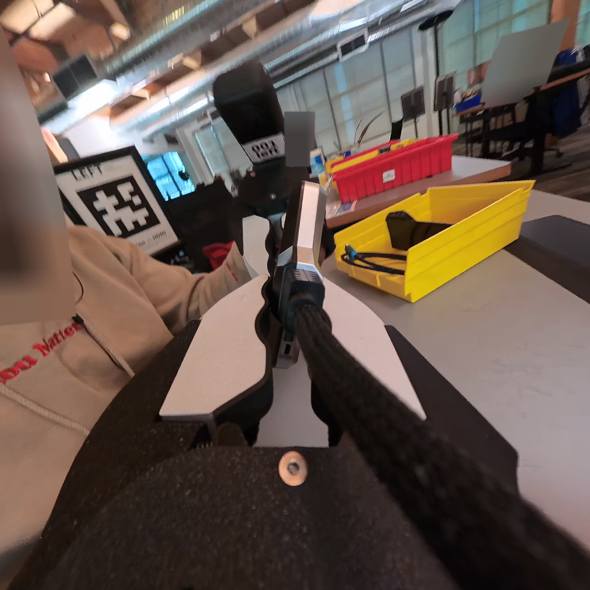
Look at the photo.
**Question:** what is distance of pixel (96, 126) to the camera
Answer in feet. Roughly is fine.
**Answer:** About 15 feet from the camera.

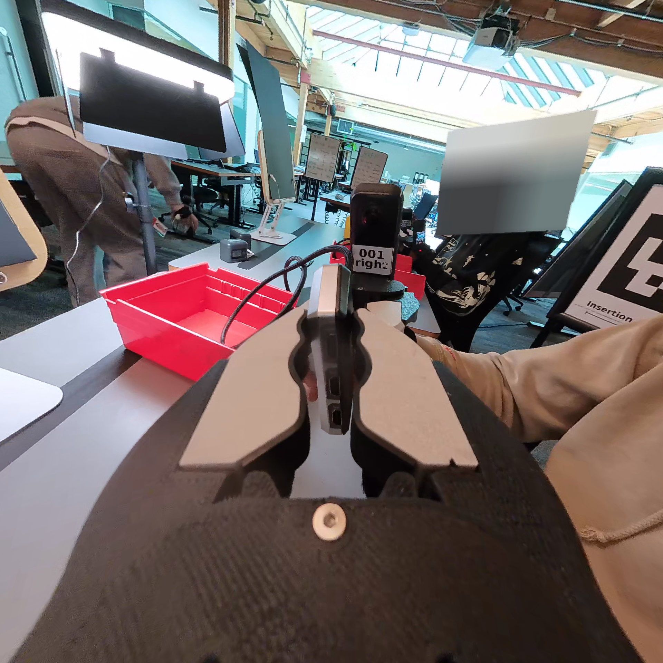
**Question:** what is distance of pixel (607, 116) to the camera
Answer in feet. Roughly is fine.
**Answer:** About 16 feet from the camera.

